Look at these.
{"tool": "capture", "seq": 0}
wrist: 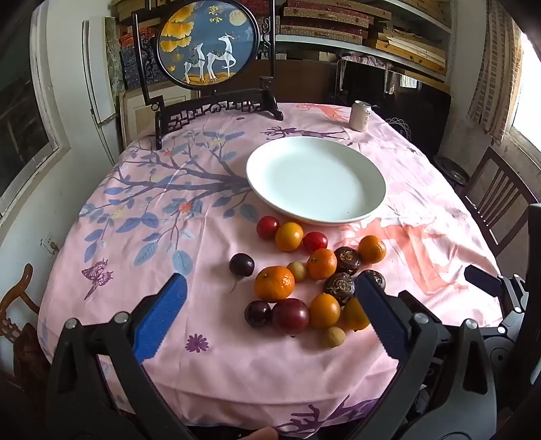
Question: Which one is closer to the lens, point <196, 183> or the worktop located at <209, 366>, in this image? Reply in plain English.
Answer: The worktop located at <209, 366>, by the look of it.

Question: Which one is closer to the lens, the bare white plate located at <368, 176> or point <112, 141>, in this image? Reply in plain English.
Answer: I'd say the bare white plate located at <368, 176>.

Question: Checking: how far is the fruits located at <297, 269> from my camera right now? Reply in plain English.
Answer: Around 9.3 inches.

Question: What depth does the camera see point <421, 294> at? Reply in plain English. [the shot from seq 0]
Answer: It's about 8.7 inches away.

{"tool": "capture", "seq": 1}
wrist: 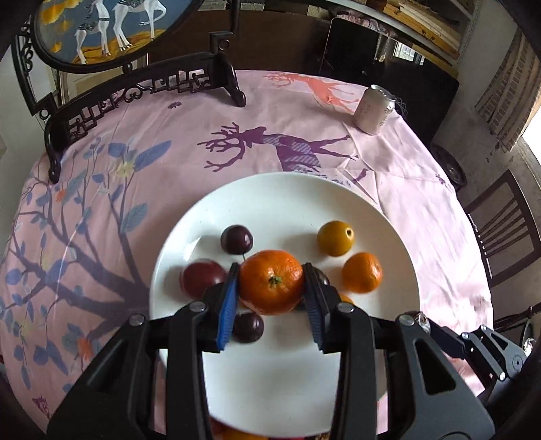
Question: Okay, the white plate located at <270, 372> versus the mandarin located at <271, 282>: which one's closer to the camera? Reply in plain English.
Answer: The mandarin is in front.

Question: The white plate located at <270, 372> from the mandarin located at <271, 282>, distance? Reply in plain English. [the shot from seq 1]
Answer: It's about 4.2 inches.

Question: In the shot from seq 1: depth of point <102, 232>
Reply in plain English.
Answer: It's about 7.3 inches away.

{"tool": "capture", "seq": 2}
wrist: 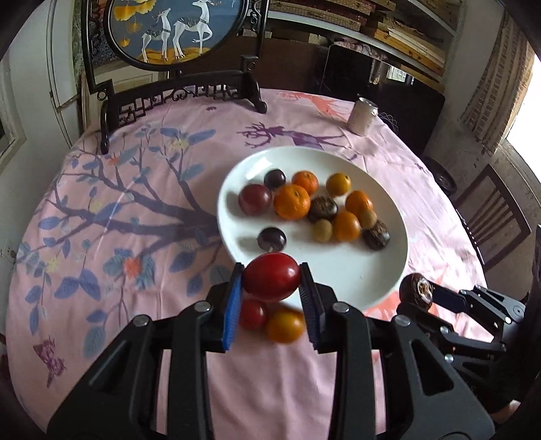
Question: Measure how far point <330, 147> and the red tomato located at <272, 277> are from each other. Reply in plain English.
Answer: Estimated: 13.9 inches.

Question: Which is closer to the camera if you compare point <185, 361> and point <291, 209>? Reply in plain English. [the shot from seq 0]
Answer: I'd say point <185, 361>.

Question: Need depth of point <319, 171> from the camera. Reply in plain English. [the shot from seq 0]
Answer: It's 15.6 inches away.

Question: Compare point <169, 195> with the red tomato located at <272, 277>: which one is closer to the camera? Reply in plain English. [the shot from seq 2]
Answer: The closer one is the red tomato located at <272, 277>.

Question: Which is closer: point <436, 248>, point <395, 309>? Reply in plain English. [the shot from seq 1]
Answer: The nearer one is point <395, 309>.

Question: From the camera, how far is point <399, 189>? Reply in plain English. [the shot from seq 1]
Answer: Roughly 11.0 inches.

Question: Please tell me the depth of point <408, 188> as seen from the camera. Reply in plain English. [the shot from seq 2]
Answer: Approximately 14.4 inches.

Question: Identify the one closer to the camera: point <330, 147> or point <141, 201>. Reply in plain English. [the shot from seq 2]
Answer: Going with point <141, 201>.

